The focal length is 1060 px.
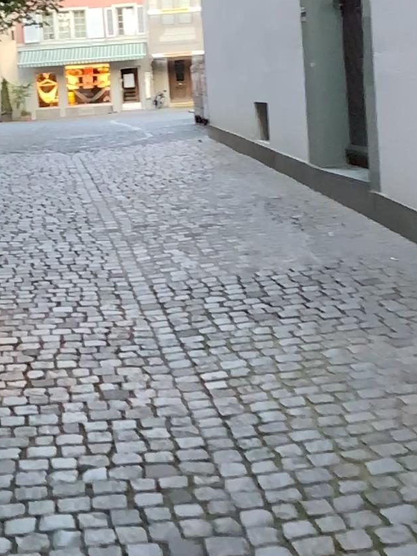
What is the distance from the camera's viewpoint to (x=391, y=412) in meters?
3.71

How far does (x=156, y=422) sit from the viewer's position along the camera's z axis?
373 cm

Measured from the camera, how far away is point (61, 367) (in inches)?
170

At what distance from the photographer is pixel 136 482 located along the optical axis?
10.7ft
